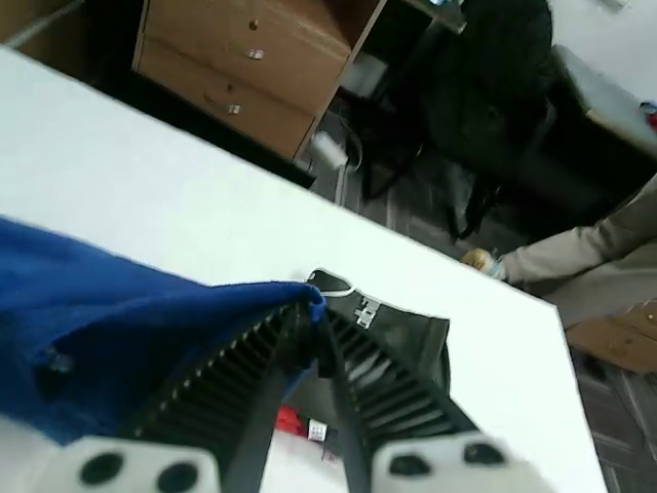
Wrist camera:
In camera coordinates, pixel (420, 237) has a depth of 2095 mm.
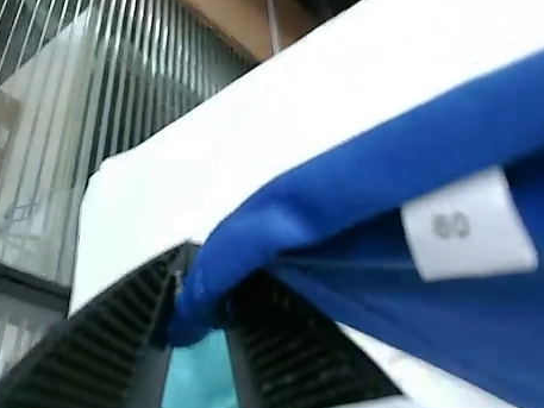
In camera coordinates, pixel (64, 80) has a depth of 798 mm.
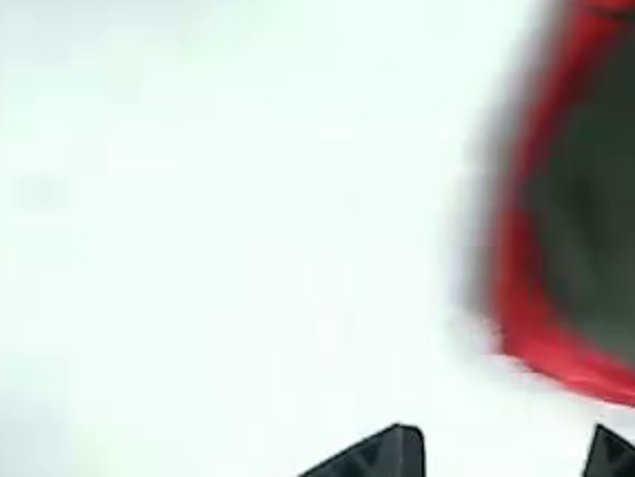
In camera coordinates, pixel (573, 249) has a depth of 217 mm.
